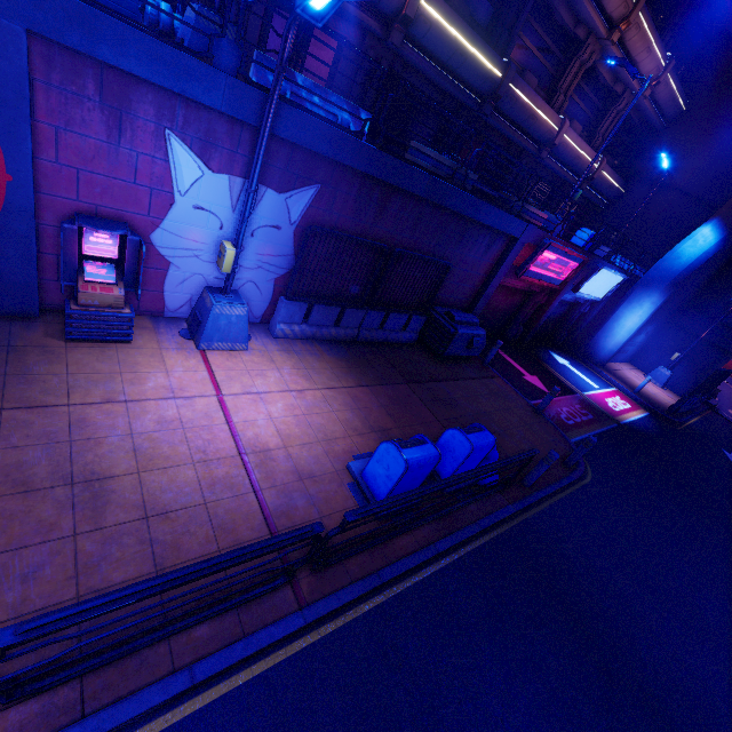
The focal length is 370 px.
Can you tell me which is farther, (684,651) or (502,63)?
(502,63)

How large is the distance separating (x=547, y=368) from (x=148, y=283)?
1582 centimetres

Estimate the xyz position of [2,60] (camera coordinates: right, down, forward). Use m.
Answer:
(-4.44, -3.74, 4.47)

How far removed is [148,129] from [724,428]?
30146 millimetres

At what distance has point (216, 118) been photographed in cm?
616

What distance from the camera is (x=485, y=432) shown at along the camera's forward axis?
7.22 meters

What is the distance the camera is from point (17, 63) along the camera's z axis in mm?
4547

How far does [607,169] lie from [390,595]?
25.5 m

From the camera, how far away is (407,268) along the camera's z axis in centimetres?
1077

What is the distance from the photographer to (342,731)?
12.7 feet

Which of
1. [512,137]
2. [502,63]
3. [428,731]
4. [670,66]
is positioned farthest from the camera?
[670,66]

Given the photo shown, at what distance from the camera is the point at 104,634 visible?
3.12 m

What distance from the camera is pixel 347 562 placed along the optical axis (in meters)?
5.18

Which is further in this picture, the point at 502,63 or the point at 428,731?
the point at 502,63

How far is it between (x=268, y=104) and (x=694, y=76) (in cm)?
2806

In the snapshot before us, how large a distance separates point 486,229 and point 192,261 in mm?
8598

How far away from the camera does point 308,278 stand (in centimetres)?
920

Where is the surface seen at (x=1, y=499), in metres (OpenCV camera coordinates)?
(-4.08, 1.49, 4.10)

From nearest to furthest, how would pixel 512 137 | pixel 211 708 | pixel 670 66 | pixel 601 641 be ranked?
pixel 211 708, pixel 601 641, pixel 512 137, pixel 670 66

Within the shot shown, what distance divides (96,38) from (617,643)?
470 inches

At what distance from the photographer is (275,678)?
399cm

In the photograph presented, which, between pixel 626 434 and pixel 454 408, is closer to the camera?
pixel 454 408

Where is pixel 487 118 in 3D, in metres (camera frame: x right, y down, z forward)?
(5.05, -10.26, 15.16)
